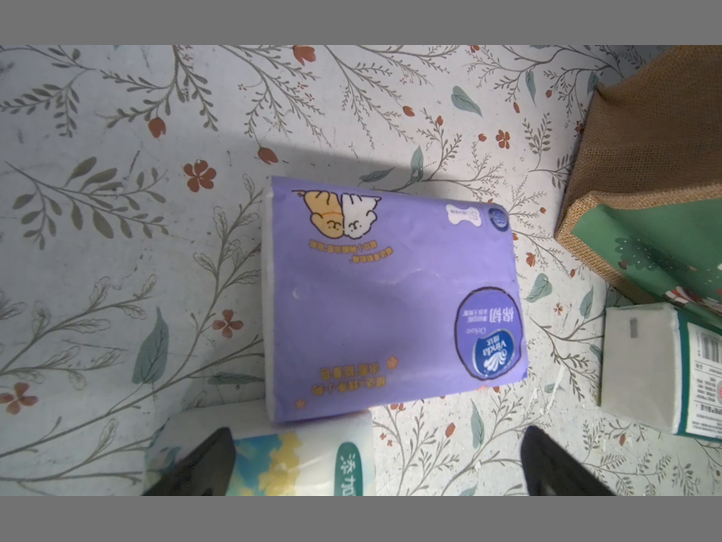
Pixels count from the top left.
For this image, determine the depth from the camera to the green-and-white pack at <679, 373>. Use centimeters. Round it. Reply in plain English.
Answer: Judging by eye, the green-and-white pack at <679, 373> is 20 cm from the camera.
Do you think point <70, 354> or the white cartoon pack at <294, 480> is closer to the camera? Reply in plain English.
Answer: Depth-wise, of point <70, 354> and the white cartoon pack at <294, 480>, the nearer is the white cartoon pack at <294, 480>.
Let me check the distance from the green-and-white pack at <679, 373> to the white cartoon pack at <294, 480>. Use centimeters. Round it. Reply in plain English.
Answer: Going straight from the green-and-white pack at <679, 373> to the white cartoon pack at <294, 480> covers 28 cm.
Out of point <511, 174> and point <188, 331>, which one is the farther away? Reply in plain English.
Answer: Of point <511, 174> and point <188, 331>, the one sitting further away is point <511, 174>.
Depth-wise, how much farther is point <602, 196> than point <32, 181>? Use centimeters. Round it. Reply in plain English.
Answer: In this image, point <602, 196> is behind point <32, 181> by roughly 8 cm.
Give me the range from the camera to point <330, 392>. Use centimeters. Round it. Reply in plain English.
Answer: The image puts point <330, 392> at a depth of 12 cm.
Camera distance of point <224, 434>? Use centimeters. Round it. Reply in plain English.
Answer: The depth at point <224, 434> is 9 cm.
